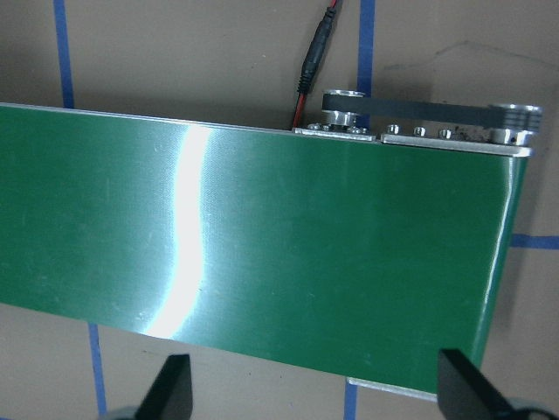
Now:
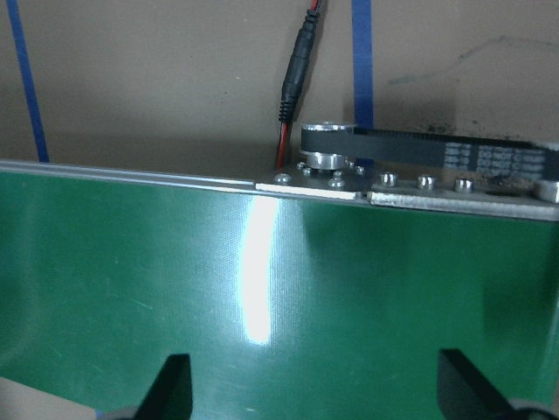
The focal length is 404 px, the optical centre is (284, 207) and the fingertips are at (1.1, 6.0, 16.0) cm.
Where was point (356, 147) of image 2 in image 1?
[369, 107]
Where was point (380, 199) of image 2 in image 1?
[390, 139]
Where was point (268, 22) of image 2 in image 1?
[294, 14]
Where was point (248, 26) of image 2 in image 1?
[276, 15]
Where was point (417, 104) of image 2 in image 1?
[403, 86]
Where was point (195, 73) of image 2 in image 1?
[226, 49]
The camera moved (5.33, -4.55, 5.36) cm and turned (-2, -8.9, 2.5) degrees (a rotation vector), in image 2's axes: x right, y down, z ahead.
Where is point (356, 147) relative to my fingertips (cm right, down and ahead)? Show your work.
In image 1: (369, 107)
Lens distortion: small
Without the rotation = (369, 107) rotated by (2, 8.9, -2.5) degrees = (433, 82)
Disparity in x = 433 − 356 = 77 px
Pixels from centre = 433 − 284 = 149 px
Depth = (focal length × move right − pixels from centre × move ahead) ÷ disparity = (404 × 5.33 − 149 × 5.36) ÷ 77 = (2153.32 − 798.64) ÷ 77 = 1354.68 ÷ 77 = 17.6 cm
Right of the camera = (x − centre x) × depth ÷ focal length = (356 − 284) × 17.6 ÷ 404 = 3.1 cm
Down from the camera = (y − centre y) × depth ÷ focal length = (147 − 207) × 17.6 ÷ 404 = -2.6 cm
From the fingertips = (right, down, depth) − fingertips = (3.1, -2.6, 17.6) − (1.1, 6.0, 16.0) = (2.0, -8.6, 1.6) cm
Would the fingertips close on that exact spot? no
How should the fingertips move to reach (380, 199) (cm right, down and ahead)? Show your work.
In image 1: (390, 139)
Lens distortion: small
Without the rotation = (390, 139) rotated by (2, 8.9, -2.5) degrees = (458, 114)
Disparity in y = 114 − 199 = -85 px
Pixels from centre = 114 − 207 = -93 px
Depth = (focal length × move down − pixels from centre × move ahead) ÷ disparity = (404 × (-4.55) − (-93) × 5.36) ÷ (-85) = (-1838.2 − (-498.48)) ÷ (-85) = -1339.72 ÷ (-85) = 15.8 cm
Right of the camera = (x − centre x) × depth ÷ focal length = (380 − 284) × 15.8 ÷ 404 = 3.8 cm
Down from the camera = (y − centre y) × depth ÷ focal length = (199 − 207) × 15.8 ÷ 404 = -0.3 cm
From the fingertips = (right, down, depth) − fingertips = (3.8, -0.3, 15.8) − (1.1, 6.0, 16.0) = (2.7, -6.3, -0.2) cm
Would the fingertips close on that exact spot? no
